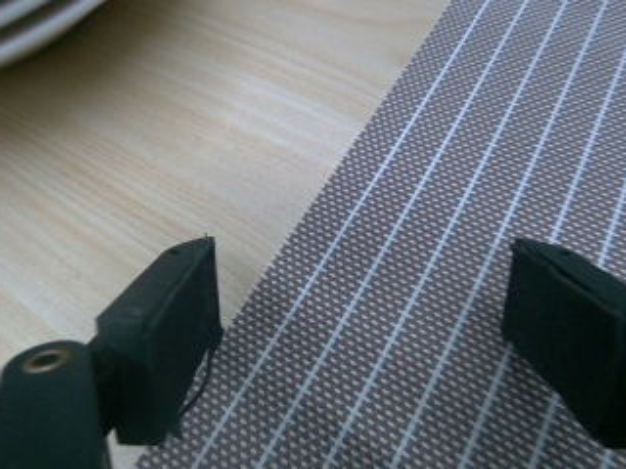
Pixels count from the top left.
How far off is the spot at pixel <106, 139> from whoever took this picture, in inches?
about 5.8 in
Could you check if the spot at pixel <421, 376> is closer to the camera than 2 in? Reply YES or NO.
NO
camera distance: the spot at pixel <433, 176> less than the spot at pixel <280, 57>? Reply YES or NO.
YES
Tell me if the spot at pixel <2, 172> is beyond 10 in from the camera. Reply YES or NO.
NO
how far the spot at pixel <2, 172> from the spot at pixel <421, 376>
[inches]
about 5.8 in
